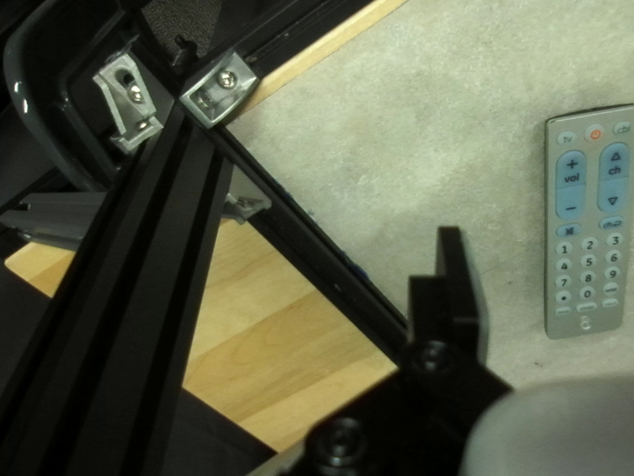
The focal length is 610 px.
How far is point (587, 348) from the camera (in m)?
0.435
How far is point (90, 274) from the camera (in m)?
0.187
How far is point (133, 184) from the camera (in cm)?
22.7
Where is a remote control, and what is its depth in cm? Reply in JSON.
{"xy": [591, 135], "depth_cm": 30.8}
